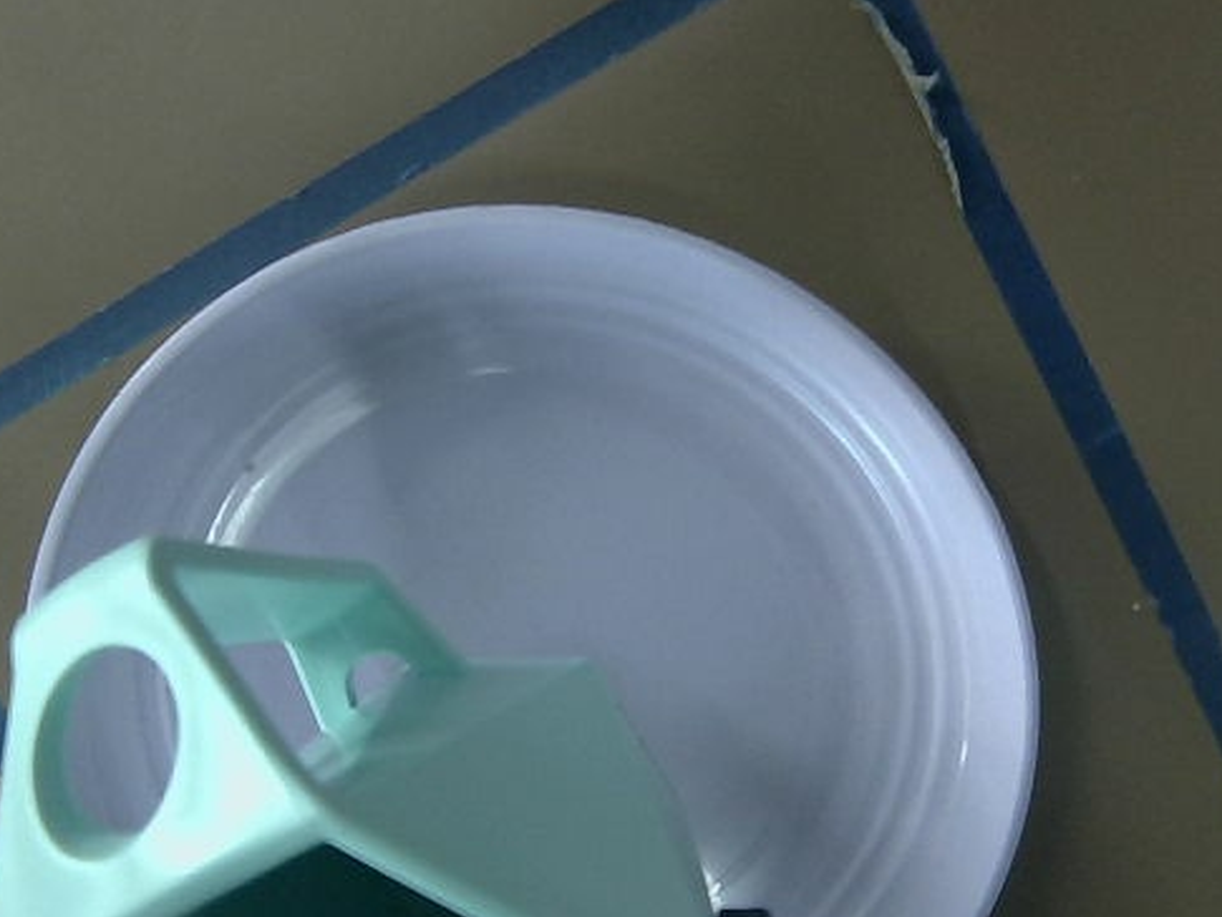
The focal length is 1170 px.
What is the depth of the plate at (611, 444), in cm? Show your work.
True size ≈ 18.1 cm
Opposite edges: (194, 319), (1028, 778)
Apparent size = sqrt((1028 - 194)^2 + (778 - 319)^2) = 952 px
Depth = focal length * true size / apparent size = 1170 * 18.1 / 952 = 22.2 cm
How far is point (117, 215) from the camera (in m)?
0.239
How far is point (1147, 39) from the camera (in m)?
0.223
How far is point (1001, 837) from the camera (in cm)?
23.0
